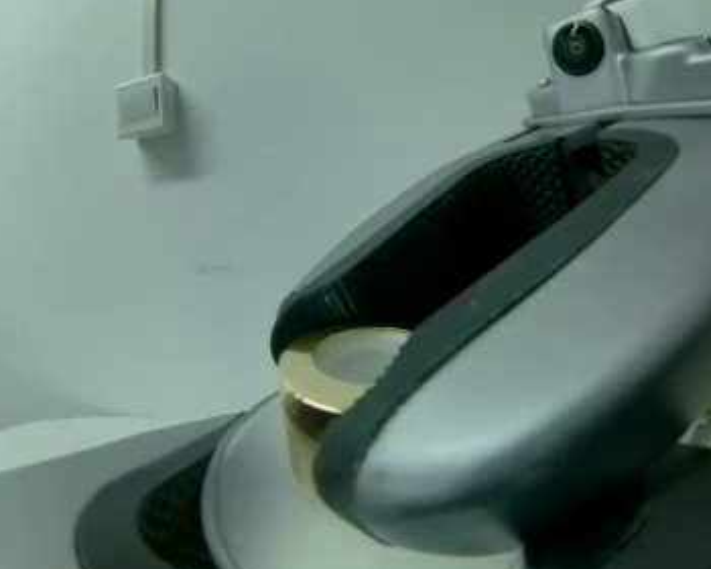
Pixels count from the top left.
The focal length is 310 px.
| the surface at column 421, row 147 distance from the surface at column 256, row 374 | 474 millimeters. |
| depth at the surface at column 421, row 147 | 422 millimeters. |
| the surface at column 309, row 133 depth | 420 millimeters. |
